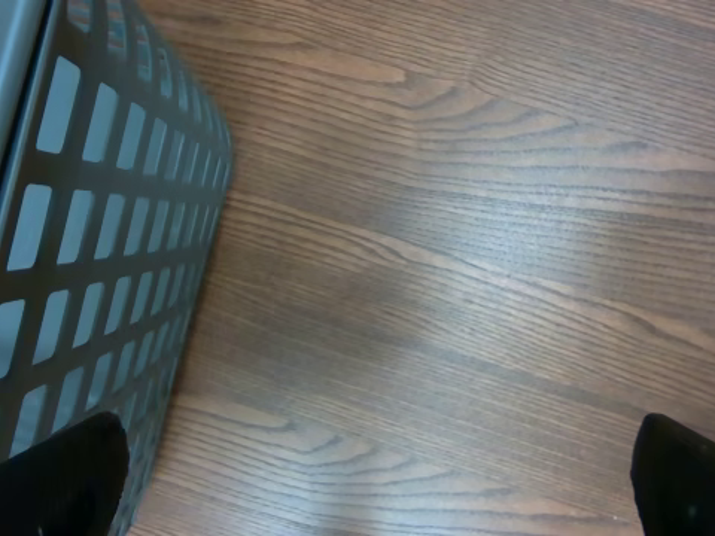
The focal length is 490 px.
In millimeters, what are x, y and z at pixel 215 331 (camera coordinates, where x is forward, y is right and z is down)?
(387, -113, 50)

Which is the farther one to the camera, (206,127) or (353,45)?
(353,45)

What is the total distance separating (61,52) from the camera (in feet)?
0.45

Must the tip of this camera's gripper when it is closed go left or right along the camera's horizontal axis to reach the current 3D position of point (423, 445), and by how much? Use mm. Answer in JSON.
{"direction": "right", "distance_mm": 51}

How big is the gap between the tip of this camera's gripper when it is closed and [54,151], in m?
0.13

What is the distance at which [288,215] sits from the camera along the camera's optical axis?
0.38 meters

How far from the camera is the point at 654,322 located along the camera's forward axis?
35.8 centimetres

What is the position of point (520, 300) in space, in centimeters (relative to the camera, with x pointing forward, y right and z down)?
(36.5, 12.5, 2.5)

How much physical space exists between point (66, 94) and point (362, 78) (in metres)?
0.26

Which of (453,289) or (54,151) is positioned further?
(453,289)

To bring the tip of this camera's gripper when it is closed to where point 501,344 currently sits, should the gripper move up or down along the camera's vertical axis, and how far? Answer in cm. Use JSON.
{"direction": "down", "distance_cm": 2.5}

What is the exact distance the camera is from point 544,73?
0.35 meters

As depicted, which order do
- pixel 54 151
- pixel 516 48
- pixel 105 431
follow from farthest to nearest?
pixel 516 48 > pixel 54 151 > pixel 105 431

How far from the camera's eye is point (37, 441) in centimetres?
18.4

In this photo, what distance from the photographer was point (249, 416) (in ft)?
1.28

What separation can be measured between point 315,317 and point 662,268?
10.49 inches

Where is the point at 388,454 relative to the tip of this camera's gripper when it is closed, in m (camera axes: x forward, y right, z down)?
(0.287, 0.022, 0.114)

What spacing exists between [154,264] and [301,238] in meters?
0.14

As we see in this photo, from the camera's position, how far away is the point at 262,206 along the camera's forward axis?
0.38 metres

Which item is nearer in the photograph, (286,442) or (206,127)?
(206,127)

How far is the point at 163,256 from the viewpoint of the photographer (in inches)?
10.07

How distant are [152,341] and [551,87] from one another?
32.4 centimetres

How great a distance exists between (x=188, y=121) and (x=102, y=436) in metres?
0.19

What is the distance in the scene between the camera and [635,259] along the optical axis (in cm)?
35.7

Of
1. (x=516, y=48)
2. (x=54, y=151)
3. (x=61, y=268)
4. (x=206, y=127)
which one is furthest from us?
(x=516, y=48)

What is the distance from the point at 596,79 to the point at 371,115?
168 millimetres

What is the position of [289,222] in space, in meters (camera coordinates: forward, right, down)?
(0.376, -0.052, -0.035)
